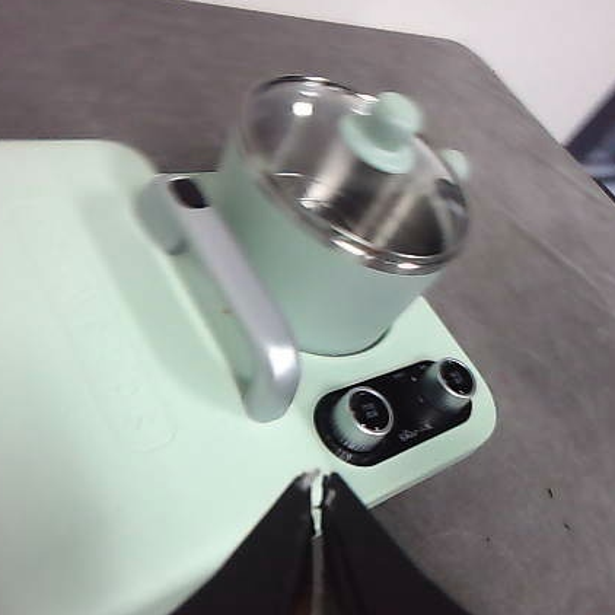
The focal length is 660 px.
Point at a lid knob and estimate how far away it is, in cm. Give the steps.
Position in the image: (379, 136)
Opposite edges: (372, 165), (387, 92)
Span in pixels = √((387 − 372)² + (165 − 92)²) = 75 px
True span ≈ 4.3 cm
Depth = focal length × true span ÷ span in pixels = 660 × 4.3 ÷ 75 = 37.8 cm
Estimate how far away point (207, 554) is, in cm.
27.7
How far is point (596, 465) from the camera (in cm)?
56.4
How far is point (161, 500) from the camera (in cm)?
28.0
